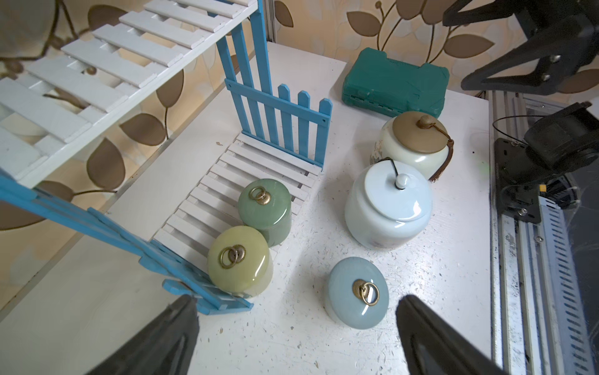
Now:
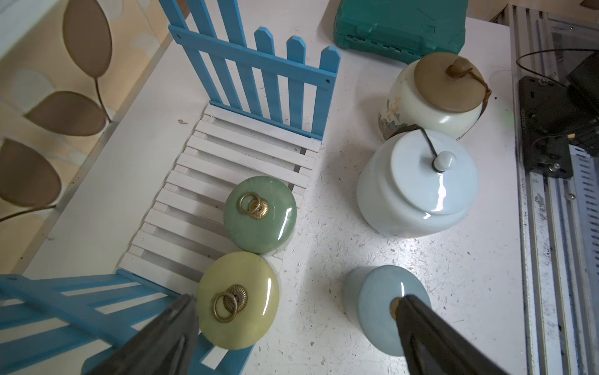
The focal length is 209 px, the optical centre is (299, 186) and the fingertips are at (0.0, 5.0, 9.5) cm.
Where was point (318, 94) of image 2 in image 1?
[318, 130]
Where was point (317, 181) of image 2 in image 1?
[315, 198]
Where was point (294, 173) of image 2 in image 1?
[297, 188]
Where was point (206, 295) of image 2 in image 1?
[216, 249]
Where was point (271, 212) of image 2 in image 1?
[272, 201]
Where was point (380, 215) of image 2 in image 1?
[358, 223]
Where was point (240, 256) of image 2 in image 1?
[245, 228]
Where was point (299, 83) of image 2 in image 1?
[306, 121]
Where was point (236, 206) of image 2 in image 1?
[248, 194]
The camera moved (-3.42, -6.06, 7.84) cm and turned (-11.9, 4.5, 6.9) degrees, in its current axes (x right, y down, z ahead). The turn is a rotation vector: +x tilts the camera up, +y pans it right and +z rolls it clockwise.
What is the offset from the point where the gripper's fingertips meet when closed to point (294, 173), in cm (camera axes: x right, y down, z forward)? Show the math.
In image 1: (297, 188)
Lens distortion: small
With the camera's turn undone = (297, 188) rotated by (11.9, -4.5, -6.9) degrees = (278, 145)
Parallax in y = 145 - 173 = -28 px
Pixels from centre = 145 - 186 = -41 px
Depth = (focal length × move down - pixels from centre × move ahead) / parallax = (209 × (-6.06) - (-41) × 7.84) / (-28) = (-1266.54 - (-321.44)) / (-28) = -945.1 / (-28) = 33.8 cm
Right of the camera ≈ -0.7 cm
Down from the camera ≈ -2.0 cm
From the fingertips = (right, down, depth) - fingertips = (-0.7, -2.0, 33.8) - (0.0, 5.0, 9.5) = (-0.7, -7.0, 24.3) cm
Between the fingers? no
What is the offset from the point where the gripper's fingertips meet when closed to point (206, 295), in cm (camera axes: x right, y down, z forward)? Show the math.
In image 1: (216, 249)
Lens distortion: small
With the camera's turn undone = (216, 249) rotated by (11.9, -4.5, -6.9) degrees = (206, 215)
Parallax in y = 215 - 295 = -80 px
Pixels from centre = 215 - 186 = 29 px
Depth = (focal length × move down - pixels from centre × move ahead) / parallax = (209 × (-6.06) - 29 × 7.84) / (-80) = (-1266.54 - 227.36) / (-80) = -1493.9 / (-80) = 18.7 cm
Right of the camera ≈ -8.4 cm
Down from the camera ≈ 9.1 cm
From the fingertips = (right, down, depth) - fingertips = (-8.4, 9.1, 18.7) - (0.0, 5.0, 9.5) = (-8.4, 4.1, 9.2) cm
Between the fingers? no
